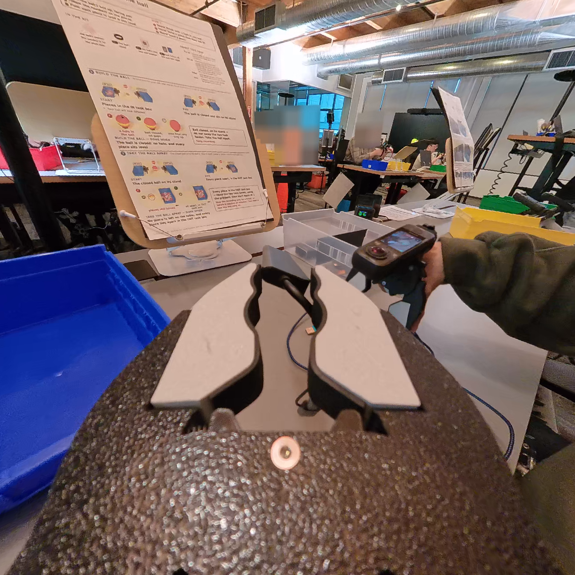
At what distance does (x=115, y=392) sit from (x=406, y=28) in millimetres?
6844

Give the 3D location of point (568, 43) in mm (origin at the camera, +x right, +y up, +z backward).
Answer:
(4566, 3963, -3919)

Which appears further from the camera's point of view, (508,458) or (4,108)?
(4,108)

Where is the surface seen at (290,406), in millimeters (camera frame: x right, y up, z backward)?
(3, -145, -295)

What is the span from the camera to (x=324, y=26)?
3920 millimetres

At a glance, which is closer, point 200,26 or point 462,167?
point 200,26

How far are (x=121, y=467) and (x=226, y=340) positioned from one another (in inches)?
1.51

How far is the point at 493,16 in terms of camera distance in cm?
373.8

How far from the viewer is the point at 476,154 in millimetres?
2083

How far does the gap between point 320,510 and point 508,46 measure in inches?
275.03

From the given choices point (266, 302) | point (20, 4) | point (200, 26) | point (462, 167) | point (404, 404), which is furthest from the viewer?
point (20, 4)

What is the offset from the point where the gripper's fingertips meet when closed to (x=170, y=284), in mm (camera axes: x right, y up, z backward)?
(-242, -4, -358)

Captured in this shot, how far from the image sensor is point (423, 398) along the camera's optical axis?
0.063m

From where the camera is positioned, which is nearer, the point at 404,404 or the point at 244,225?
the point at 404,404

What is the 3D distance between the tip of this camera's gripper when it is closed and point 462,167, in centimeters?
139.1

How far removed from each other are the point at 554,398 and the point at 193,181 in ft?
6.117

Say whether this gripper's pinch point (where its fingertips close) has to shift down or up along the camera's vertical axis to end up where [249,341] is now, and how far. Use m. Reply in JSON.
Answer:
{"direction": "down", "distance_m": 0.028}

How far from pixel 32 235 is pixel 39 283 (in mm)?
2627

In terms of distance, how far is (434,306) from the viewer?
0.519 m

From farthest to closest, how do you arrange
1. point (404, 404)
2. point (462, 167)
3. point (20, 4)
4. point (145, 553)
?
point (20, 4)
point (462, 167)
point (404, 404)
point (145, 553)

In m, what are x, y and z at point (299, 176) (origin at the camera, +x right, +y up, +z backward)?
(0.113, 1.056, -2.296)

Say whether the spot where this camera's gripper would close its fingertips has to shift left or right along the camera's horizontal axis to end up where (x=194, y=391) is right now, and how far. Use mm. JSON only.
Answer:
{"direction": "left", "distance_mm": 25}

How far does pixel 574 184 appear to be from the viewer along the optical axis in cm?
213.7

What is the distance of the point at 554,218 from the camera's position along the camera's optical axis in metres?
1.101

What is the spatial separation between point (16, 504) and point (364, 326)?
0.951 ft

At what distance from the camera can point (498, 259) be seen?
31.1 centimetres

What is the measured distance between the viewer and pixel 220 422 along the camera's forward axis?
0.187ft
